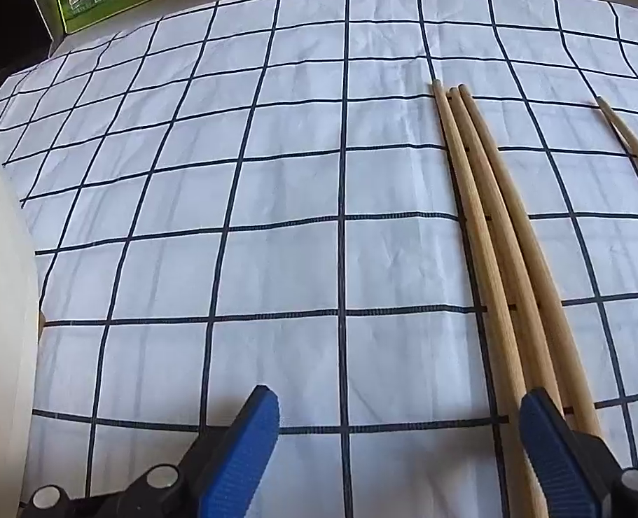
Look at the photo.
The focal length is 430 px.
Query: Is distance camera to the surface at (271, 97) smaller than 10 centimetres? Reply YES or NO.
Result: NO.
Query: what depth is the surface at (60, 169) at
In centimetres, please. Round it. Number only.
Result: 22
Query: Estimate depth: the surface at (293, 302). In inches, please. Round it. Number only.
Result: 6
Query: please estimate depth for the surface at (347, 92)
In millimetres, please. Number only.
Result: 210
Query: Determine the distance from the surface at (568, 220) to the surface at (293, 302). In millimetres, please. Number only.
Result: 112
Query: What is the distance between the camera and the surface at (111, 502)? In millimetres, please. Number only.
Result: 75
